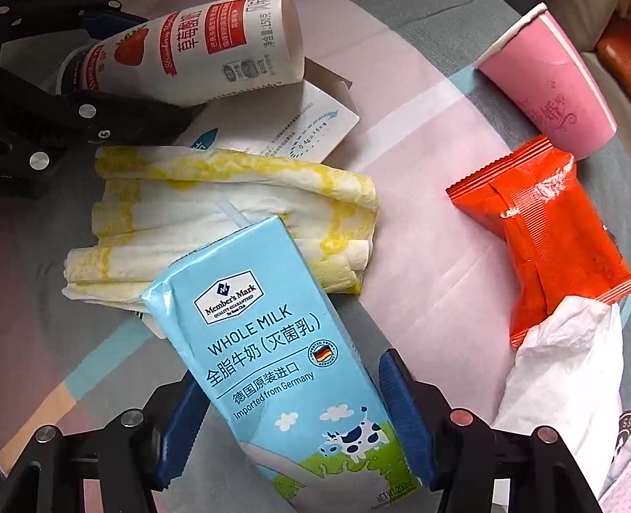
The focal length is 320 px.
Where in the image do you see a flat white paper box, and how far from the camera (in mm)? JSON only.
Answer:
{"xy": [283, 126], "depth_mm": 130}

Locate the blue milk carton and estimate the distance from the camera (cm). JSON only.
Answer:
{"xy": [283, 373], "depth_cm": 8.5}

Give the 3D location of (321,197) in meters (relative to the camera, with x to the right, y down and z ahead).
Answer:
(0.003, -0.023, 0.124)

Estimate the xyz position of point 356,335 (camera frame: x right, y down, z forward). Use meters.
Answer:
(0.019, 0.036, 0.141)

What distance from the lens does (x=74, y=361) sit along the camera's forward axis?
0.426 ft

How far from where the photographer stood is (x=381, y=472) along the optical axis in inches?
3.58

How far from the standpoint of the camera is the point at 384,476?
91 millimetres

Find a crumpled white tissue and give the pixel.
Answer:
(565, 368)

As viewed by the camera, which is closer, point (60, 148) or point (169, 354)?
point (60, 148)

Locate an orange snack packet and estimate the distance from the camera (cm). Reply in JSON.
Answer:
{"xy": [545, 234], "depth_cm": 11.7}

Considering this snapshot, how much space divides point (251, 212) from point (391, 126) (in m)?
0.091

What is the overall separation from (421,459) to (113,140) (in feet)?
0.492

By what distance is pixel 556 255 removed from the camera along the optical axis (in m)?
0.117

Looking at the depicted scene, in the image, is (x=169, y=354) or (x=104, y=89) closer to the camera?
(x=104, y=89)

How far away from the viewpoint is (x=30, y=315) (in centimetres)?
13.0

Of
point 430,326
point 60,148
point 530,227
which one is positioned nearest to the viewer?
point 60,148

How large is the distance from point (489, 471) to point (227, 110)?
0.159 meters

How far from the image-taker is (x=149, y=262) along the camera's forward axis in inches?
4.30

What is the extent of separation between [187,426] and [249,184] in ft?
0.306

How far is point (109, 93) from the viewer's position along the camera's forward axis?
0.092 meters

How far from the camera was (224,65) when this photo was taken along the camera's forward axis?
0.100 meters
